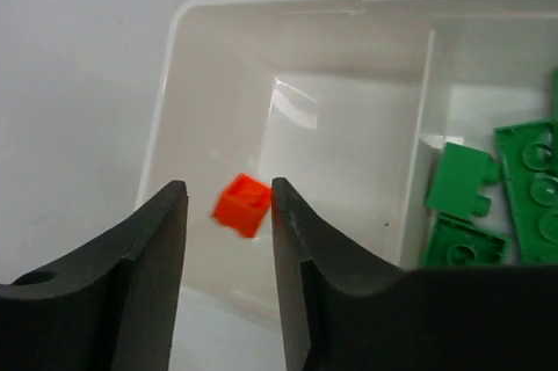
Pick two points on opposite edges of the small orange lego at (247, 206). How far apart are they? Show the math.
True size: about 1.6 cm
Edges: (222, 194), (264, 215)
Size in the image = sqrt((264 - 222)^2 + (215 - 194)^2) = 47 px
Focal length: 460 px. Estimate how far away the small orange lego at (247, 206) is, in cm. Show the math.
Depth = focal length * true size / size in the image = 460 * 1.6 / 47 = 15.7 cm
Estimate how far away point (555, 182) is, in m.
0.201
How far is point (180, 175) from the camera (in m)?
0.247
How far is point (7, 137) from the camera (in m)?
0.471
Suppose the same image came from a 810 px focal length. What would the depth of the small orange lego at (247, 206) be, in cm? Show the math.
Depth = focal length * true size / size in the image = 810 * 1.6 / 47 = 27.6 cm
